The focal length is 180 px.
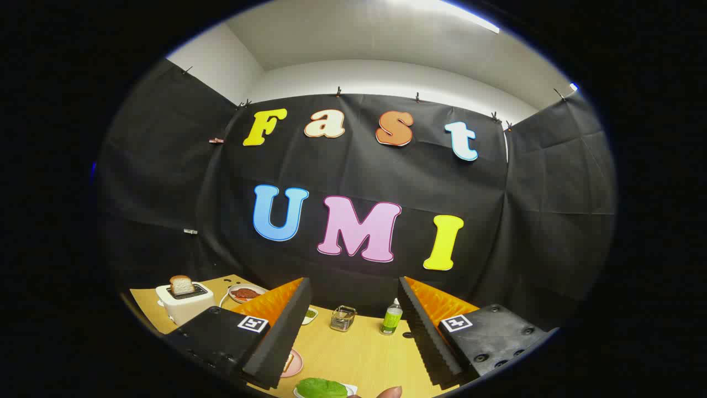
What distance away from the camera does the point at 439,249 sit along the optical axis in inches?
29.60

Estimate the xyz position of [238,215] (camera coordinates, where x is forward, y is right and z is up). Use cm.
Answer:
(89.4, -69.8, -6.5)

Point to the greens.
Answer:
[321, 388]

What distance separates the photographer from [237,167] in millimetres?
940

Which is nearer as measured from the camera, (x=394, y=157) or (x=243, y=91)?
(x=394, y=157)

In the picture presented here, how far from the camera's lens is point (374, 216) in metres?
0.80

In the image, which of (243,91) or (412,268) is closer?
(412,268)

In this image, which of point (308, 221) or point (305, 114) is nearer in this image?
point (308, 221)

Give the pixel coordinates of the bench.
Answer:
(364,354)

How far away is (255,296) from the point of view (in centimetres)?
66.1

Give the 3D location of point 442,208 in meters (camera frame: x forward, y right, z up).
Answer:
(0.774, 0.389, -0.010)

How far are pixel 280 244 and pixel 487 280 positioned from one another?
1091 millimetres

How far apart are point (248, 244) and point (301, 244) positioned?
35.4 centimetres

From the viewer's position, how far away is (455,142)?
2.671 feet

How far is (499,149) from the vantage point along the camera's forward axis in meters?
0.77

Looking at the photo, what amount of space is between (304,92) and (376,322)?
1717mm

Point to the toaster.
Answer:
(185, 301)

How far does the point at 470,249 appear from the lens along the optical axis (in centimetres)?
73.1

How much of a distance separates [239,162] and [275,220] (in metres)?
0.53

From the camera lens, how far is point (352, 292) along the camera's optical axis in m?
0.77
